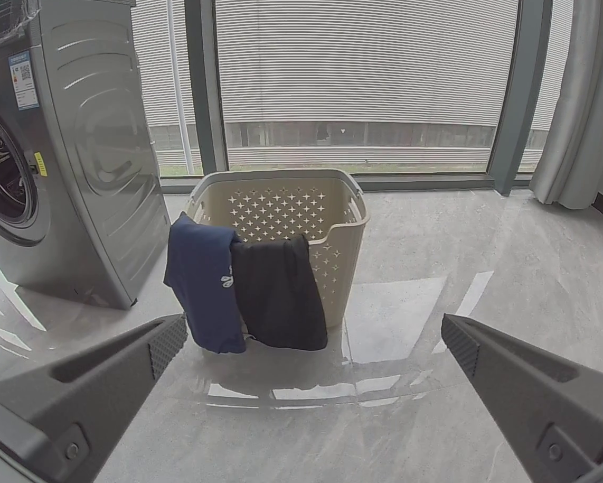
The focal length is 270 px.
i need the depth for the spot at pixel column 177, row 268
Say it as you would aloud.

Fifty-one centimetres.

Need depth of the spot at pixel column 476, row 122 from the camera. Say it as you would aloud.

One hundred eighteen centimetres.

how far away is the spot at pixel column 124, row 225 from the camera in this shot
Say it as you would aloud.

Seventy centimetres.

